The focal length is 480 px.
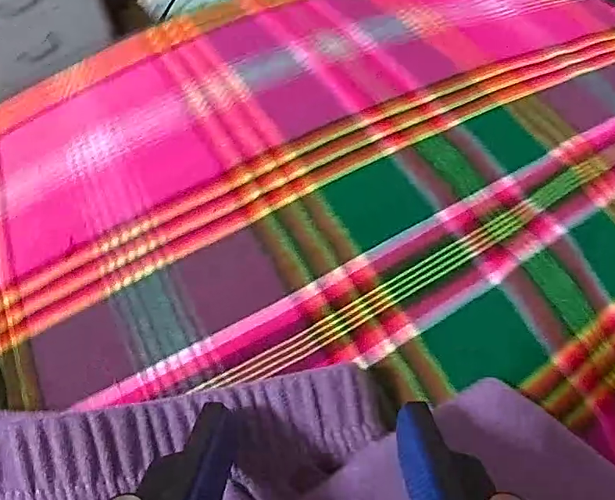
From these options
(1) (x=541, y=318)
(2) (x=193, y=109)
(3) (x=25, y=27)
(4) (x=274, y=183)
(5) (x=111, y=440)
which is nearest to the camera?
(5) (x=111, y=440)

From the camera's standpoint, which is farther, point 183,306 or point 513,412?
point 183,306

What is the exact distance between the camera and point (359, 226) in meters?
0.195

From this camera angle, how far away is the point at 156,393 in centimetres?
16.1

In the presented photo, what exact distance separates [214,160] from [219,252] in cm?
5.1

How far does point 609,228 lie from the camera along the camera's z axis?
0.629 feet

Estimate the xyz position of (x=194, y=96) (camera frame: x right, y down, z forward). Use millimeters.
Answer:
(-60, -82, 243)

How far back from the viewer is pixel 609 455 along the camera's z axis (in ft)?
0.455

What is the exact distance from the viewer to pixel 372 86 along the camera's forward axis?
24.1cm

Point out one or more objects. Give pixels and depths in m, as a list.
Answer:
- grey drawer cabinet (25, 6): 0.847 m

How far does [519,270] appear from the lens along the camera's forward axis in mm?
181

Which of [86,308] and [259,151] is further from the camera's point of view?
[259,151]

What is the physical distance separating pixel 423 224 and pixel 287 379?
87 mm

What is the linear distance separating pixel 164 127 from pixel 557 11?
29.7cm

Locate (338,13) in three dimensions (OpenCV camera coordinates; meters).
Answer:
(0.019, -0.153, 0.283)

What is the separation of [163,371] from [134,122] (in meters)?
0.137

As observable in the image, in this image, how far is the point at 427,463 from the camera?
87 millimetres

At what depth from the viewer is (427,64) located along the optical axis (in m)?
0.253
